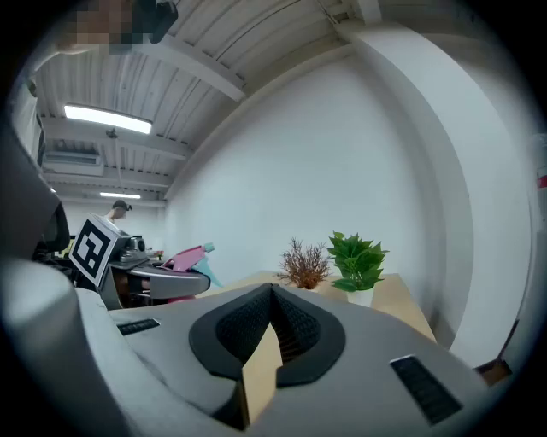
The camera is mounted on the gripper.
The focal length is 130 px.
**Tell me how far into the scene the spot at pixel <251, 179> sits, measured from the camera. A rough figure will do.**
roughly 4 ft

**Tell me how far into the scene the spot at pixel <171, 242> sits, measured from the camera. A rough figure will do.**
roughly 9 ft

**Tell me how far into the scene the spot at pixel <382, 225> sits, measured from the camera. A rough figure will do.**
roughly 2 ft

